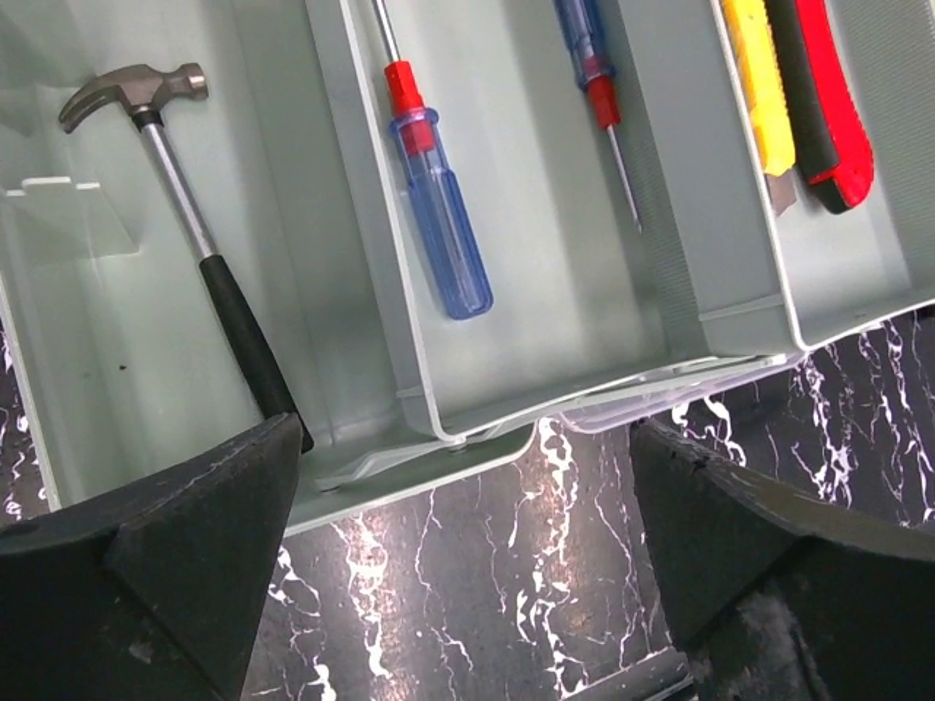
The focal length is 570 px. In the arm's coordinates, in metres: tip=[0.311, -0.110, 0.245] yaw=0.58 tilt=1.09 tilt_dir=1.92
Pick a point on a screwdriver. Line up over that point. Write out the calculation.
Screwdriver: pixel (449, 241)
Going straight down, the gripper lands at: (316, 443)
Offset right in the image: about 0.031 m
Offset up in the image: about 0.087 m
Image right, in the arm's axes = (cos(yaw), sin(yaw)) = (cos(0.58), sin(0.58)) = (0.836, 0.548)
Image up, in the arm's axes = (-sin(yaw), cos(yaw)) = (-0.548, 0.836)
Move = offset right * image right + offset up * image up = 0.031 * (0.836, 0.548) + 0.087 * (-0.548, 0.836) = (-0.022, 0.090) m
Goal = tip + move = (0.311, -0.110) + (-0.022, 0.090) = (0.289, -0.020) m
Length of the move = sqrt((-0.022)^2 + 0.090^2) = 0.093 m
Lined up before moving (within 0.02 m)? 0.093 >= 0.02, so no
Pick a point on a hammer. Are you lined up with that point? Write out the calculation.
Hammer: pixel (140, 88)
Going straight down, the gripper lands at: (316, 443)
Offset right in the image: about -0.114 m
Offset up in the image: about 0.198 m
Image right, in the arm's axes = (cos(yaw), sin(yaw)) = (cos(0.58), sin(0.58)) = (0.836, 0.548)
Image up, in the arm's axes = (-sin(yaw), cos(yaw)) = (-0.548, 0.836)
Move = offset right * image right + offset up * image up = -0.114 * (0.836, 0.548) + 0.198 * (-0.548, 0.836) = (-0.204, 0.103) m
Goal = tip + move = (0.311, -0.110) + (-0.204, 0.103) = (0.107, -0.007) m
Length of the move = sqrt((-0.204)^2 + 0.103^2) = 0.229 m
Lined up (within 0.02 m)? 0.229 >= 0.02, so no
